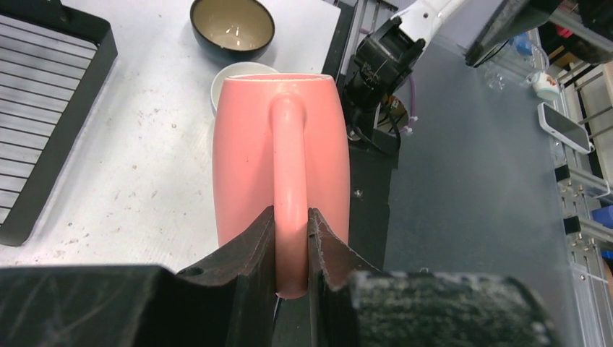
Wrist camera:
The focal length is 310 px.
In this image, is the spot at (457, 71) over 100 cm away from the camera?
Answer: no
